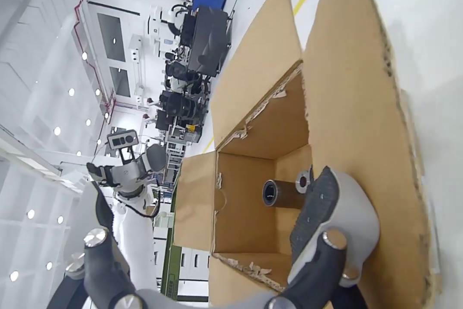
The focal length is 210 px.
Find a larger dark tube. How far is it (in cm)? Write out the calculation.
Pixel: (281, 194)
Endpoints: (282, 207), (285, 181)
Size in pixels = √((285 − 282)² + (207 − 181)²) = 26 px
True size ≈ 4.9 cm
Depth = focal length × true size / size in pixels = 210 × 4.9 / 26 = 39.6 cm
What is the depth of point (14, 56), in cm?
367.8
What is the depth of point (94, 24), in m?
5.988
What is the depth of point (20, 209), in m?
4.564
